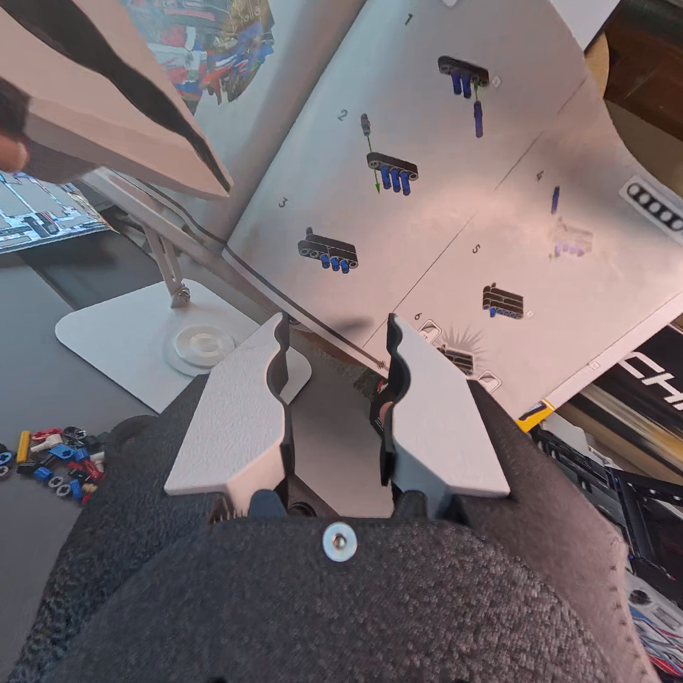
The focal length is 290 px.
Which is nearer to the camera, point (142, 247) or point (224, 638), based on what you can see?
point (224, 638)

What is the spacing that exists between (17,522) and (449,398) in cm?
27.1

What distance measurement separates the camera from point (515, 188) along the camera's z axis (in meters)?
0.149

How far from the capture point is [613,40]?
2882mm

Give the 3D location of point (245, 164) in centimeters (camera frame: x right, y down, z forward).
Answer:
(-5.4, -10.0, 16.2)

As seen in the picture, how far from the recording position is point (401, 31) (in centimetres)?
13.6

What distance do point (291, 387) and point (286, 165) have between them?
0.240 metres

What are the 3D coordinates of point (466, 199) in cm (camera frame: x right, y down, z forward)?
(6.5, -7.4, 14.9)

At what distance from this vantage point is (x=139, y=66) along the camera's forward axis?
97 mm

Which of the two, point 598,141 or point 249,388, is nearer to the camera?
point 249,388

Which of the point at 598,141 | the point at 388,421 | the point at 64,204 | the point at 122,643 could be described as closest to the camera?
the point at 122,643

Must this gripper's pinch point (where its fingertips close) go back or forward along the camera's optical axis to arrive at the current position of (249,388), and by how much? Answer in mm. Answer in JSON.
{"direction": "back", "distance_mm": 65}

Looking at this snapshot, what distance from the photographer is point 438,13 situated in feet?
0.432

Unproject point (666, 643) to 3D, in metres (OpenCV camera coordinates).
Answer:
(0.221, 0.205, 0.194)

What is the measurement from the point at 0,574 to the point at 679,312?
1.380 ft

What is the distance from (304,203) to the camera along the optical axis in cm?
15.6

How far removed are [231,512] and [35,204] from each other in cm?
46.6

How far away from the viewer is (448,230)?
154 millimetres

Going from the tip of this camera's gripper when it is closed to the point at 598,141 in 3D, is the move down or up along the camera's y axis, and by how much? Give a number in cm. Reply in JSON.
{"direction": "up", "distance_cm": 8.6}

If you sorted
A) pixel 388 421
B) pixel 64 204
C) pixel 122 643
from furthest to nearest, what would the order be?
pixel 64 204 → pixel 388 421 → pixel 122 643

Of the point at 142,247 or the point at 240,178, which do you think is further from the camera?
the point at 142,247

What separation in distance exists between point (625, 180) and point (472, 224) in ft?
0.268

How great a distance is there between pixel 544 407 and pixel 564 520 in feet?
0.534

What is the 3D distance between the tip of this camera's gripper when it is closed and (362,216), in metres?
0.053

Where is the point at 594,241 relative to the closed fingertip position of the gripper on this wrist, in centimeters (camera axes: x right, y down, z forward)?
(14.0, -4.1, 0.6)

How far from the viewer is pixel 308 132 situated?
15.4 cm

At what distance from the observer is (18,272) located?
0.294 meters
